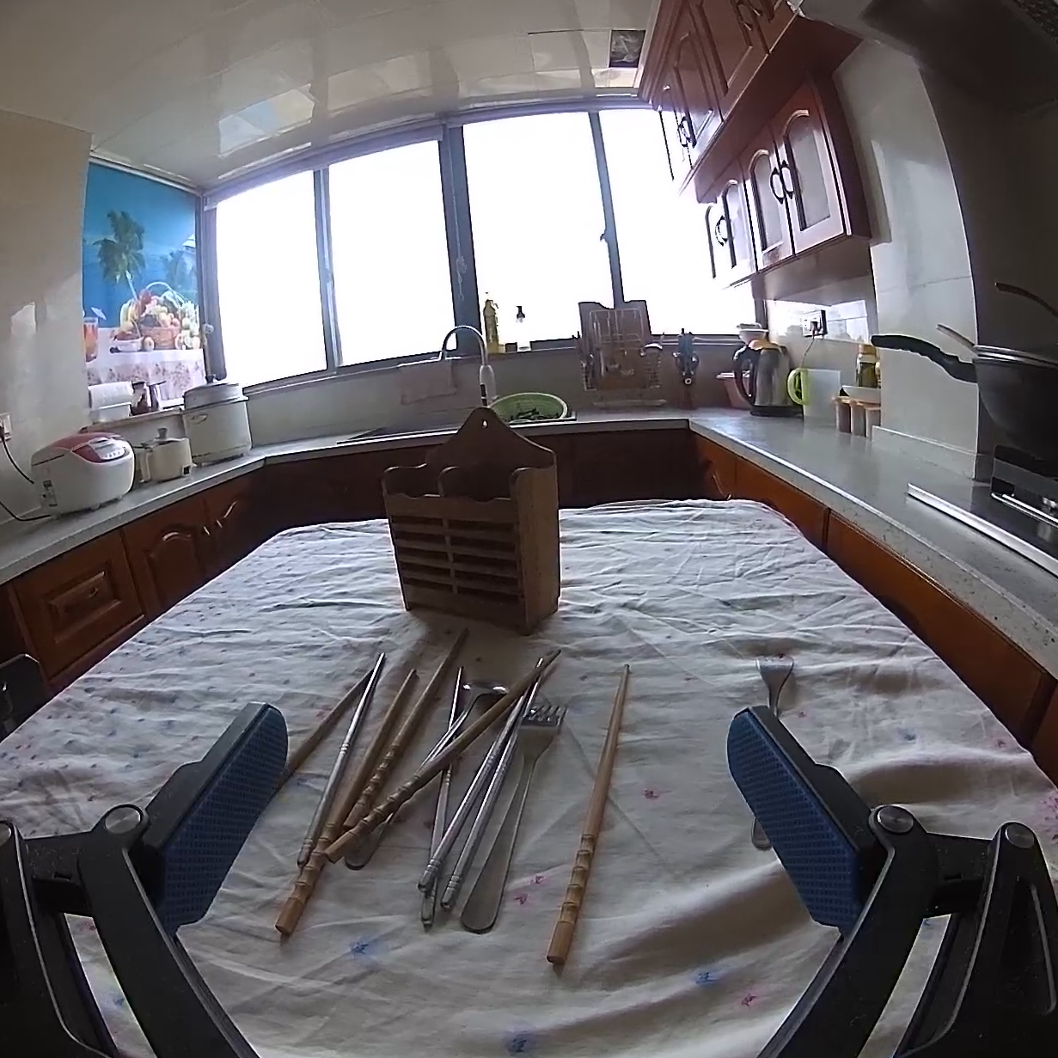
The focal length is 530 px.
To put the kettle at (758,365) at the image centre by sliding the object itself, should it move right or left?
left
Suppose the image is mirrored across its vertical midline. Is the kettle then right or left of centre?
left
